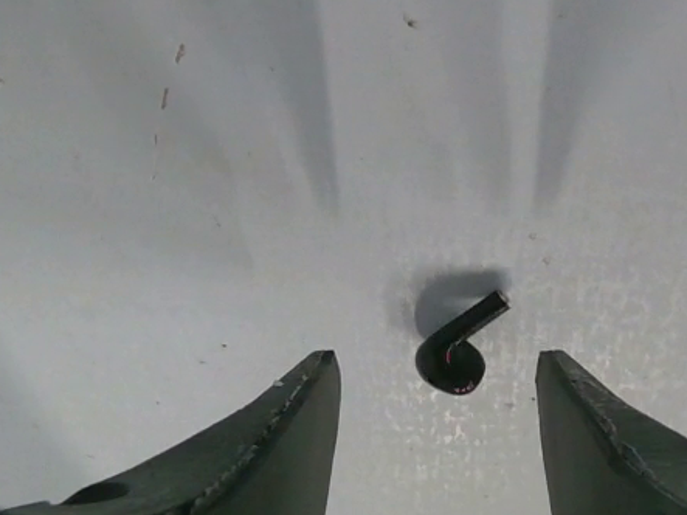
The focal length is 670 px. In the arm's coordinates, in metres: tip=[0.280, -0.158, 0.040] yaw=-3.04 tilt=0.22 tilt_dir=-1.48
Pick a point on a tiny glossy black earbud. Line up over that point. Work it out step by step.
Tiny glossy black earbud: at (459, 349)
Spot straight below the gripper: (437, 288)
Error right in the picture ≈ 0.005 m
Error up in the picture ≈ -0.020 m
Picture right, in the arm's axes = (cos(yaw), sin(yaw)) = (cos(-3.04), sin(-3.04)) = (-0.995, -0.101)
Picture up, in the arm's axes = (-sin(yaw), cos(yaw)) = (0.101, -0.995)
Move = error right * picture right + error up * picture up = 0.005 * (-0.995, -0.101) + (-0.020) * (0.101, -0.995) = (-0.007, 0.019) m
New position = tip + move = (0.280, -0.158) + (-0.007, 0.019) = (0.273, -0.139) m
Distance to move = sqrt((-0.007)^2 + 0.019^2) = 0.02025 m
Already lined up (within 0.02 m)? 0.02025 >= 0.02, so no
